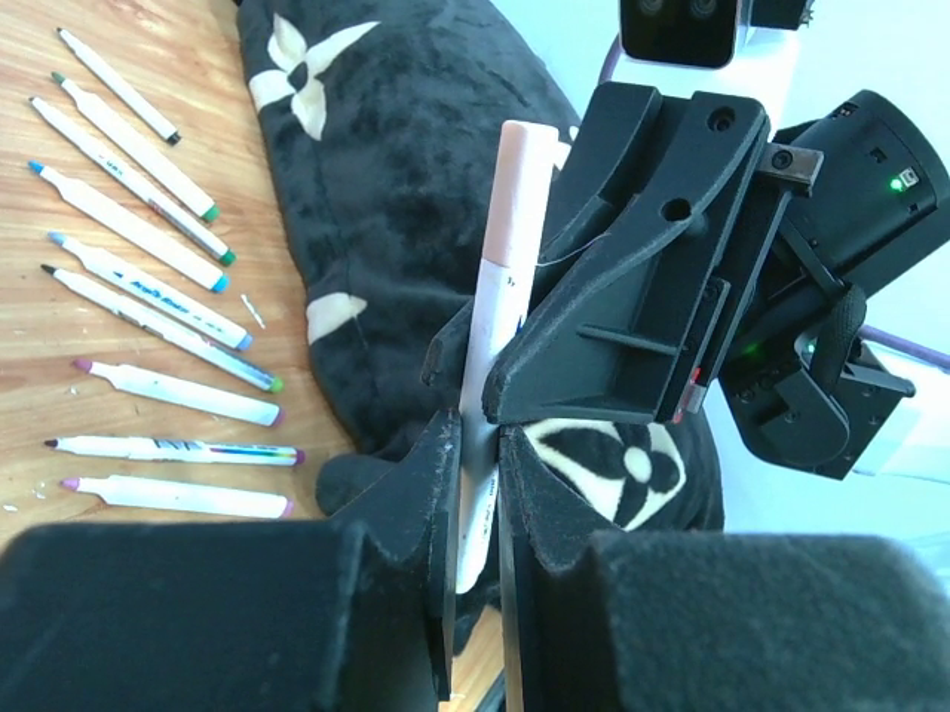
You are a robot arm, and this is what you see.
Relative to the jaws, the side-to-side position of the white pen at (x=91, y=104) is 24 cm left.
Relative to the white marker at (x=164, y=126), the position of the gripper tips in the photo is lower.
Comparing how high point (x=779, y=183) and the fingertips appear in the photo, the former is higher.
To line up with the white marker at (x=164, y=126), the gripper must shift left.
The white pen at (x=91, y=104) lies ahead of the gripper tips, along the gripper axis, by 25 cm.
